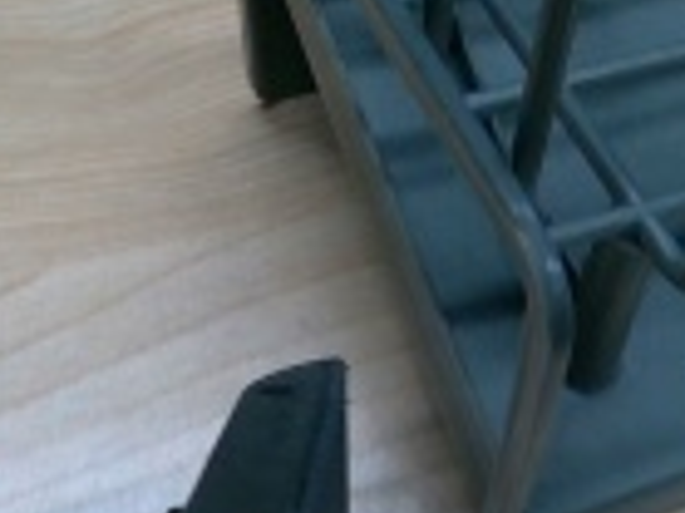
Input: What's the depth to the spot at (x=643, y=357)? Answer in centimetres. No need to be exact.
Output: approx. 14 centimetres
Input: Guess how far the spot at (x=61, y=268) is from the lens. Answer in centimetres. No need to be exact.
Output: approx. 17 centimetres
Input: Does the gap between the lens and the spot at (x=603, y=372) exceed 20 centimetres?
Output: no
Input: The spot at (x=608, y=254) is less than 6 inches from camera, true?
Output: yes
